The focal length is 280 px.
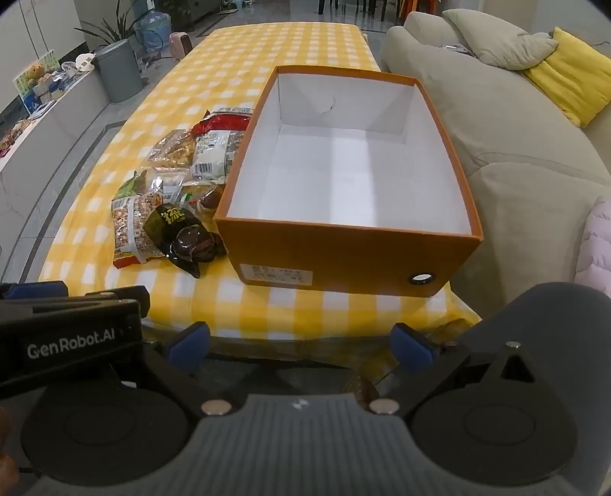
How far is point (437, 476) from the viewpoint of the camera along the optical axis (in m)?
0.032

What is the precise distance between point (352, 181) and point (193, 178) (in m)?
0.211

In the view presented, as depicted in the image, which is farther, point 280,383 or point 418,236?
point 280,383

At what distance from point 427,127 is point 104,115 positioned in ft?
6.285

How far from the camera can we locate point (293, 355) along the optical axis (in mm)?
339

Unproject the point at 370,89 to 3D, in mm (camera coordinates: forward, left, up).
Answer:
(363, -103, 243)

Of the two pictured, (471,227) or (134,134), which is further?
(134,134)

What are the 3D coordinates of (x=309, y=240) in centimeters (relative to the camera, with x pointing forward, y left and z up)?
(21.3, -0.7, 1.0)

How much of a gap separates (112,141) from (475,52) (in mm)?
1213

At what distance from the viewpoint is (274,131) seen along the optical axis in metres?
0.379

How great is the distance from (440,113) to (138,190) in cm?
68.7

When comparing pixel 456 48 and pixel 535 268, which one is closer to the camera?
pixel 535 268

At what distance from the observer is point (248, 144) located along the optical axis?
0.260 metres

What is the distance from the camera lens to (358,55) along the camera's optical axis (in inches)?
25.01

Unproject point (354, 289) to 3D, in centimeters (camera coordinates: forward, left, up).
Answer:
(28.2, -5.4, -3.5)

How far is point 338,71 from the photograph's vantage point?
0.345 m

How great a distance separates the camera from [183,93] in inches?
21.05

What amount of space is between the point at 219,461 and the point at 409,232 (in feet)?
0.597

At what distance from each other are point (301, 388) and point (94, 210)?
0.544 metres

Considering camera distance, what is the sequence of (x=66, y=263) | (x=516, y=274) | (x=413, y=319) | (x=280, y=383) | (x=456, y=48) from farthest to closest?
(x=456, y=48)
(x=280, y=383)
(x=516, y=274)
(x=66, y=263)
(x=413, y=319)

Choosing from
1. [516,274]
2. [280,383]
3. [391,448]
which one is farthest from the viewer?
[280,383]

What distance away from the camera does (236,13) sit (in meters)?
2.681

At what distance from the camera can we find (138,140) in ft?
1.471
